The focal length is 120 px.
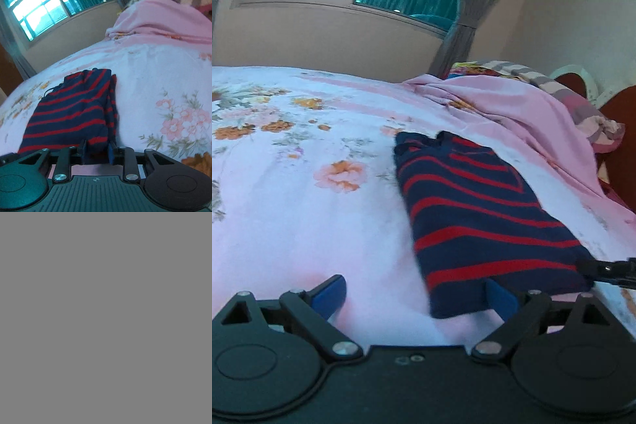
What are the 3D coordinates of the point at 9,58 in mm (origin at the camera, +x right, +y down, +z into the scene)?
(-1709, -901, 1548)

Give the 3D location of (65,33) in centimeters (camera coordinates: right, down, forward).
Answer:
(-56.2, -107.9, 148.5)

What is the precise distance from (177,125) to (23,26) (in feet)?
7.74

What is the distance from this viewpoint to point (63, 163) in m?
0.07

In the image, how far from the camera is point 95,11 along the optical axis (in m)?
1.31

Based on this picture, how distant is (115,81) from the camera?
292 mm

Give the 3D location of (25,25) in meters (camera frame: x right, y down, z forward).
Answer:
(-1.318, -1.411, 1.376)

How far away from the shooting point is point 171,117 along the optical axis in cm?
16.4

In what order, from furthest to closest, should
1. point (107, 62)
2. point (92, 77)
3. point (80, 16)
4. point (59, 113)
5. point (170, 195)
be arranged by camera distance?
1. point (80, 16)
2. point (107, 62)
3. point (92, 77)
4. point (59, 113)
5. point (170, 195)

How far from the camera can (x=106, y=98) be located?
230mm

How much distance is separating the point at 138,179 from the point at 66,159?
0.05 m

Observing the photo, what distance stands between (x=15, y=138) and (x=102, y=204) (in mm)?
390

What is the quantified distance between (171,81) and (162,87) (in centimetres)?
3.0

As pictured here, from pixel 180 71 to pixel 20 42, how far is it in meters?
2.25

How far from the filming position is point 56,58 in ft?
5.59

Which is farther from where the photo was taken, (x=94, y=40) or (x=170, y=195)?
(x=94, y=40)

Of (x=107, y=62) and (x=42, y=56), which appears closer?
(x=107, y=62)

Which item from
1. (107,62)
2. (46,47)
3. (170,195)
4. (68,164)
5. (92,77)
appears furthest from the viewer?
(46,47)

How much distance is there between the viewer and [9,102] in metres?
0.80

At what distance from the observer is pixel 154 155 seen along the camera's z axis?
8.1 centimetres

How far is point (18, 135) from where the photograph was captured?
299 mm

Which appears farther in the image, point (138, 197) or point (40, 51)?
point (40, 51)

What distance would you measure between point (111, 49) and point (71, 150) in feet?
1.80
